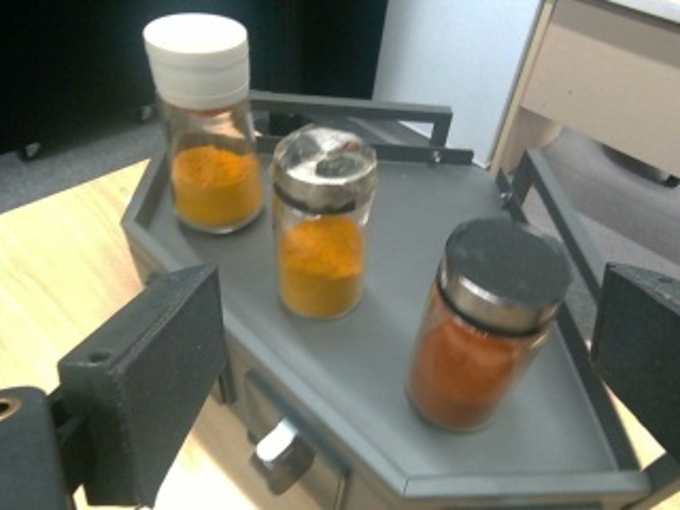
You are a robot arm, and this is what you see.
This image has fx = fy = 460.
Q1. How far off is pixel (30,60) from whoever took this picture? Roughly is fine. Reply in plain English.
A1. Pixel (30,60) sits about 1.32 metres away.

Q2. How far off is pixel (162,400) from whoever took this picture? Roughly is fine. Reply in plain English.
A2. Pixel (162,400) sits about 0.08 metres away.

Q3. How far off is pixel (349,22) from whoever took this picture? Roughly is fine. Reply in plain English.
A3. Pixel (349,22) sits about 1.80 metres away.

Q4. How far off is pixel (396,381) from whoever took this picture? Roughly is fine. Reply in plain English.
A4. Pixel (396,381) sits about 0.26 metres away.

Q5. How far off is pixel (296,324) from whoever took this picture? Roughly is fine. Reply in plain English.
A5. Pixel (296,324) sits about 0.29 metres away.

Q6. How far off is pixel (147,107) from whoever took this picture? Roughly is fine. Reply in plain English.
A6. Pixel (147,107) sits about 1.74 metres away.

